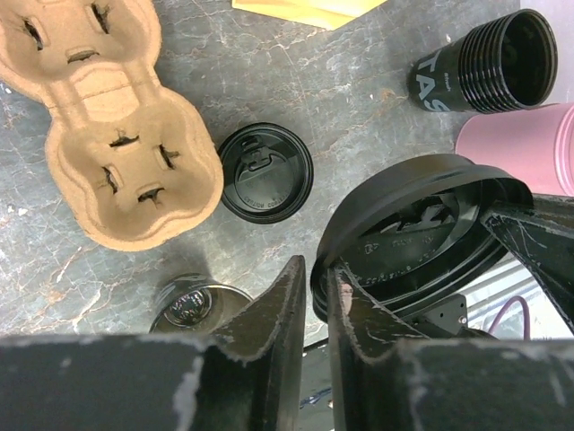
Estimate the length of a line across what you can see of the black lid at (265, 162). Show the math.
Actual span ≈ 9.2 cm
Opposite edges: (265, 123), (265, 223)
Apparent span = 223 - 123 = 100 px
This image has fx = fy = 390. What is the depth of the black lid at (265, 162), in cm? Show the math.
Distance from the camera = focal length × actual span / apparent span = 390 × 9.2 / 100 = 35.9 cm
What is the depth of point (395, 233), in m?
0.159
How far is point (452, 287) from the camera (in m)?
0.188
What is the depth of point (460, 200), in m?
0.159
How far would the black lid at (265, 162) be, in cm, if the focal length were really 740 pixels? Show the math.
Distance from the camera = focal length × actual span / apparent span = 740 × 9.2 / 100 = 68.1 cm
